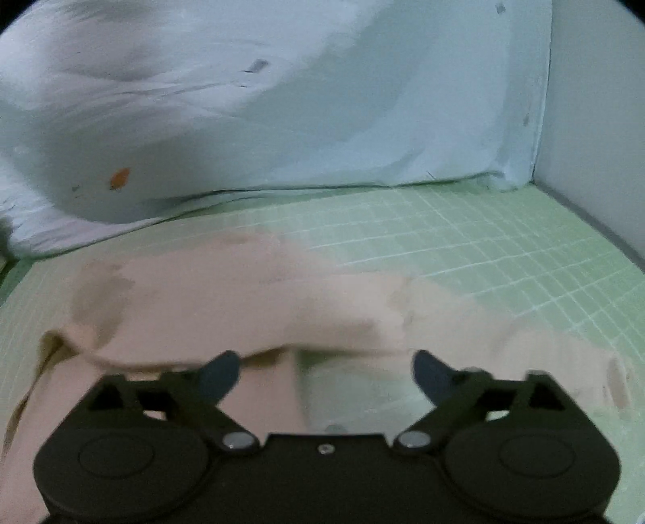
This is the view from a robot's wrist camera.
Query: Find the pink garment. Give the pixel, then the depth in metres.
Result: column 242, row 290, 0.331 m
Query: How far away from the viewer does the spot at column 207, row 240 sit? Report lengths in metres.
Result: Along the camera's viewing axis, the spot at column 207, row 240 is 0.420 m out.
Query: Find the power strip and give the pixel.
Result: I can't spot any power strip.
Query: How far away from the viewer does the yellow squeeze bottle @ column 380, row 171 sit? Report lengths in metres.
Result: This photo doesn't show any yellow squeeze bottle.
